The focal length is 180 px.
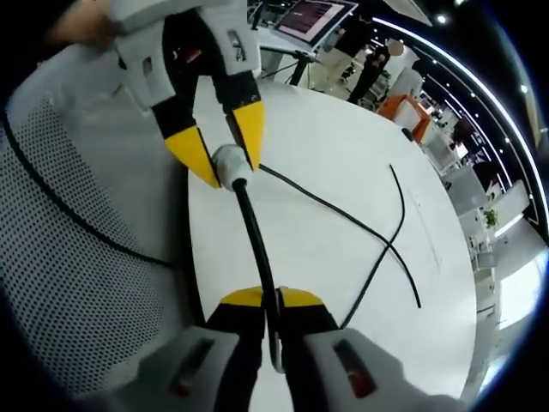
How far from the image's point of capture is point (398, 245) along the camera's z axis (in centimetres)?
31.0

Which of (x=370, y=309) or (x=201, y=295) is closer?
(x=201, y=295)

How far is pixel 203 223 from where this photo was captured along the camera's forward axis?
0.213m

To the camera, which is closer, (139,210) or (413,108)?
(139,210)

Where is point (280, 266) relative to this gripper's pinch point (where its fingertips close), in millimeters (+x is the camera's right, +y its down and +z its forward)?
(4, 11, 93)

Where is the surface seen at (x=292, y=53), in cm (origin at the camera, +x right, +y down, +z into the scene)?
(4.8, -42.0, 35.8)

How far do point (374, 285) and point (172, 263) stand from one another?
0.972 ft

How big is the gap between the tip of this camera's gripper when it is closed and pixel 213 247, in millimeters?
110

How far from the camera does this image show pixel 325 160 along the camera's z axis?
35.1cm

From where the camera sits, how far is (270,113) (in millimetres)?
378

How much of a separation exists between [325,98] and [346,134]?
0.720ft

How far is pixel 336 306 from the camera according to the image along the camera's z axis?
21.2cm

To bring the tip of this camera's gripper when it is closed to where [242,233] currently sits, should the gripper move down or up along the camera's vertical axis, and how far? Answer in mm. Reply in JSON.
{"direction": "up", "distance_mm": 30}

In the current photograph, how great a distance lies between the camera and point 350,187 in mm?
337

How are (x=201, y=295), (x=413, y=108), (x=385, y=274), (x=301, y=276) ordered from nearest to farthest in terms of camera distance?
(x=201, y=295)
(x=301, y=276)
(x=385, y=274)
(x=413, y=108)

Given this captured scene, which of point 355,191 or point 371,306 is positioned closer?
point 371,306

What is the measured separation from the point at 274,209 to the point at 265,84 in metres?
0.434

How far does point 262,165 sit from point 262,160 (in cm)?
1.7

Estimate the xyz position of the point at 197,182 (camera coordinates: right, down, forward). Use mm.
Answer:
(-107, -36, 236)

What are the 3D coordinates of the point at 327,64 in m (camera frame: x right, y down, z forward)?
(1.487, -4.026, 3.752)

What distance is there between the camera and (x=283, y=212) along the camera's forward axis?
10.16 inches

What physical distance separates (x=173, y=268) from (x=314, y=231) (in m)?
0.196

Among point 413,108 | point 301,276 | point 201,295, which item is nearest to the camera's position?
point 201,295

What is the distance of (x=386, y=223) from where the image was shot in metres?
0.325

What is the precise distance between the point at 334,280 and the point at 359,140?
415 millimetres

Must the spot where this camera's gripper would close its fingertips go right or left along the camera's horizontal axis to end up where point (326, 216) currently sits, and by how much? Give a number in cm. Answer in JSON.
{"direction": "right", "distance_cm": 7.9}

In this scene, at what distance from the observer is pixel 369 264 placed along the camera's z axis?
0.860 ft
